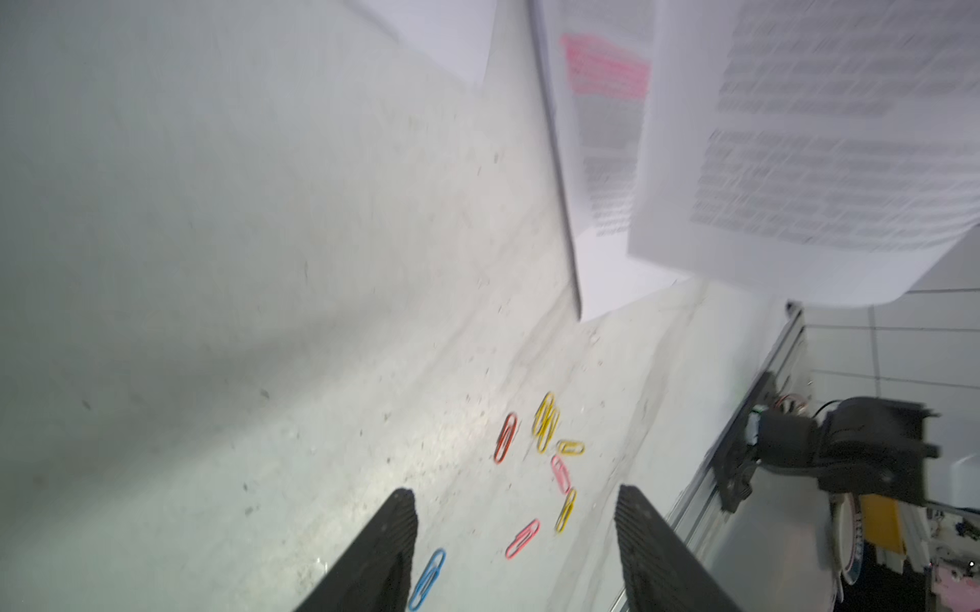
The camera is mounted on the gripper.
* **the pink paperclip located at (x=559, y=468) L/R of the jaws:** right
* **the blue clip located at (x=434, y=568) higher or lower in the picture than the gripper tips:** lower
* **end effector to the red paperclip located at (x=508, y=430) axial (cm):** 8.8
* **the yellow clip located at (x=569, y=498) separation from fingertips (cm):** 16.2
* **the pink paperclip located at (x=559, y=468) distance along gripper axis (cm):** 9.6
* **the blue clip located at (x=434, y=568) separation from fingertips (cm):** 11.3
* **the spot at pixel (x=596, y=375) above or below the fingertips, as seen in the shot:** above
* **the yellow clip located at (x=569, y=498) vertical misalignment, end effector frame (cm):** down: 12.7
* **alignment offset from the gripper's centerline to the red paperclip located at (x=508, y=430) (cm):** right: 0.1 / down: 6.4
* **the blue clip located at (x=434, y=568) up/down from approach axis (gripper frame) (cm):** down: 10.0
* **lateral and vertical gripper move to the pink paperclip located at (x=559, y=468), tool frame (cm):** right: 3.5 / down: 10.4
